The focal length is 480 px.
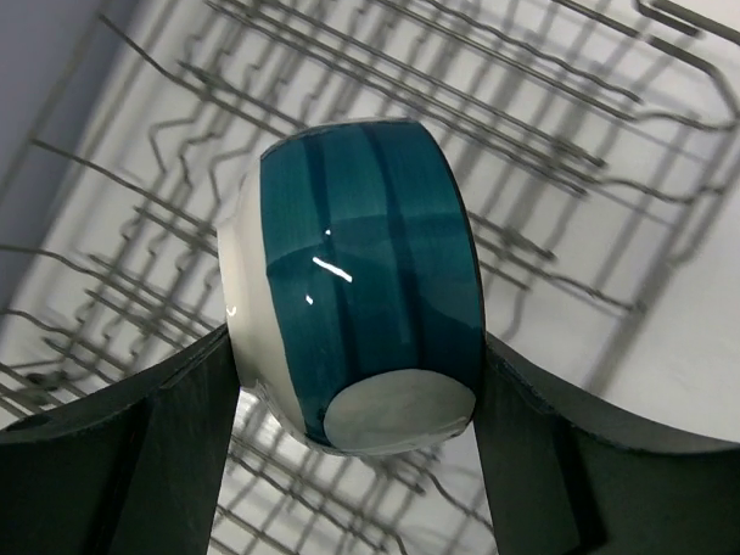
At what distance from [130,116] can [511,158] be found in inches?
13.20

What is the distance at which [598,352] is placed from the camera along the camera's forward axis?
38.0cm

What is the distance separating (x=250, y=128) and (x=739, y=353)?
44.2 centimetres

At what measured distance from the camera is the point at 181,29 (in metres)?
0.42

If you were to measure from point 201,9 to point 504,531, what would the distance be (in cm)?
46.7

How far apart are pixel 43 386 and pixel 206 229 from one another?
0.655 ft

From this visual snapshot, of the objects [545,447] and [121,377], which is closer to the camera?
[545,447]

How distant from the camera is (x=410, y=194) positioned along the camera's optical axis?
0.11 meters

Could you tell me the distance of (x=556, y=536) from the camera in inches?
3.06

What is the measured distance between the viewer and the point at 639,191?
1.250ft

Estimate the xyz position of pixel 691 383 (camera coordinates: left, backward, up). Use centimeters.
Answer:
(-25.7, -37.2, -8.5)

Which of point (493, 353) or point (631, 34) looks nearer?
point (493, 353)

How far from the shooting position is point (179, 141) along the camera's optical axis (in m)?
0.42

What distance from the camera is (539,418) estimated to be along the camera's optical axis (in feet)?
0.28

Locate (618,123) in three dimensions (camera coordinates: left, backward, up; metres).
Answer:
(-0.202, -0.381, 0.125)

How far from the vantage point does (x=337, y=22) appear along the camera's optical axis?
0.41 meters

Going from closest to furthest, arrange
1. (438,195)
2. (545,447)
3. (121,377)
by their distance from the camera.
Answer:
1. (545,447)
2. (438,195)
3. (121,377)
